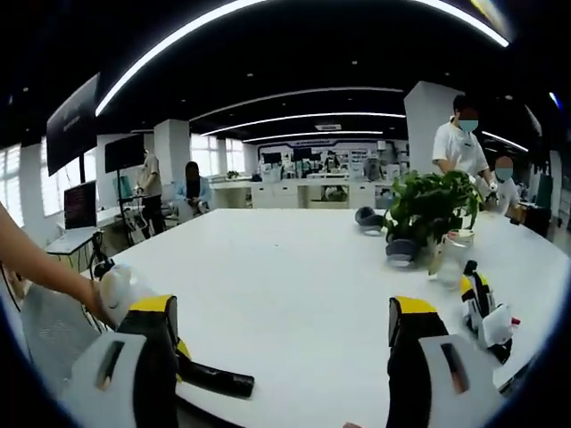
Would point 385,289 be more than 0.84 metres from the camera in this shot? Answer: No.
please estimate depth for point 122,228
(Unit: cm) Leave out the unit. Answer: 157
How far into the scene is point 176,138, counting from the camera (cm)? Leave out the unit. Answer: 285
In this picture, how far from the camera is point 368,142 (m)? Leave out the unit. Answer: 3.89
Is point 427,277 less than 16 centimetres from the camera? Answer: No.
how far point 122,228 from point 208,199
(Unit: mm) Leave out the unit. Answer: 1167
